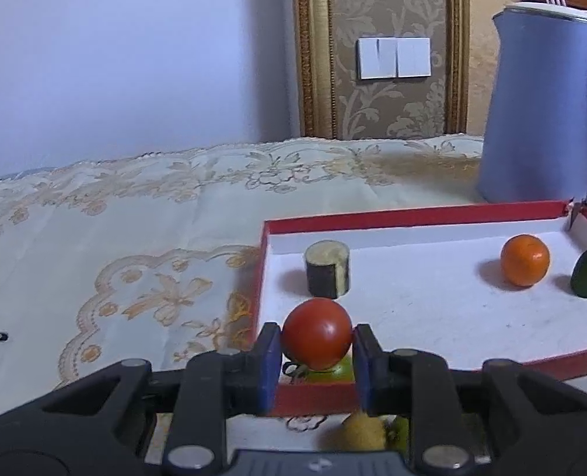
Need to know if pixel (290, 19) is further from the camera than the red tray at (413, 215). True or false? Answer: True.
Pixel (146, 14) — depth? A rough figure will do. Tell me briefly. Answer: Roughly 0.80 m from the viewpoint.
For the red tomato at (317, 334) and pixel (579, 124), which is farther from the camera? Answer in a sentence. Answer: Pixel (579, 124), it's more distant.
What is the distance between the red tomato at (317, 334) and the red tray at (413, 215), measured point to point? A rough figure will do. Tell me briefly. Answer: ~0.27 m
